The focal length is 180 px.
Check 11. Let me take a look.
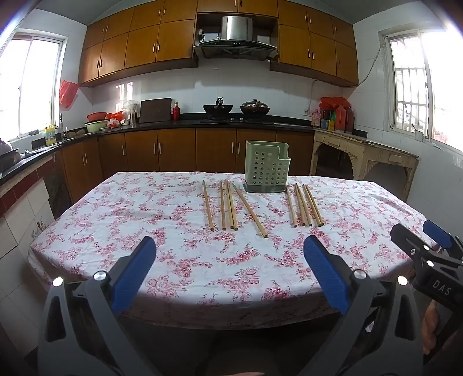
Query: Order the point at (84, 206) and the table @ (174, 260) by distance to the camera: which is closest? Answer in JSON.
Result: {"value": "table @ (174, 260)"}
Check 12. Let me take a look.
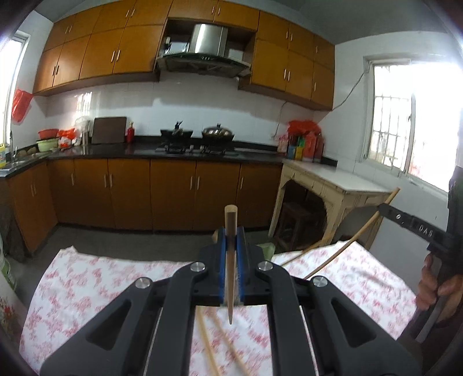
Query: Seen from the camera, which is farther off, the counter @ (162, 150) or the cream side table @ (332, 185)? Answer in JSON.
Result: {"value": "counter"}
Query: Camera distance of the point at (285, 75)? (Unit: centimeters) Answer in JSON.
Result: {"value_cm": 150.8}
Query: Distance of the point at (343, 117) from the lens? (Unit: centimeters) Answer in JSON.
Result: {"value_cm": 164.9}
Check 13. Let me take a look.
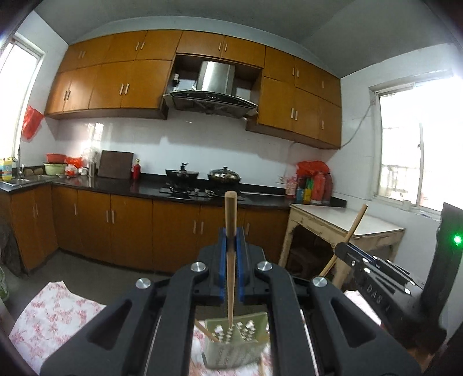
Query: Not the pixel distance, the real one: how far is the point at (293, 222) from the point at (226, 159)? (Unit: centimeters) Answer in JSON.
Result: {"value_cm": 98.2}
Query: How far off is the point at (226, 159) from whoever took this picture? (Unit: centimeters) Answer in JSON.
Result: {"value_cm": 194.1}
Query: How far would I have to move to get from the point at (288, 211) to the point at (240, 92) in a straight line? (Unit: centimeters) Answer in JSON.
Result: {"value_cm": 142.0}
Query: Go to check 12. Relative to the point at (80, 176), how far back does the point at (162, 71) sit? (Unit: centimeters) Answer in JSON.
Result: {"value_cm": 37.2}
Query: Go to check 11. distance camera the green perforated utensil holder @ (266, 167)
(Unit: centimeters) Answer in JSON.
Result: {"value_cm": 49.8}
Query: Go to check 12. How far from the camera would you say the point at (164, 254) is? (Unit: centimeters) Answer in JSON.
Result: {"value_cm": 131.8}
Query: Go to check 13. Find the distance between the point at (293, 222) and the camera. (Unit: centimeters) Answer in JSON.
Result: {"value_cm": 143.5}
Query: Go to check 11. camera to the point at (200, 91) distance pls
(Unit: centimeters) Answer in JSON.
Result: {"value_cm": 191.4}
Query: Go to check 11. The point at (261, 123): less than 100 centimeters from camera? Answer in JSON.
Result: {"value": false}
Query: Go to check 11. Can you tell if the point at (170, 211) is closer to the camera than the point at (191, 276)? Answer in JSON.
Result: {"value": false}
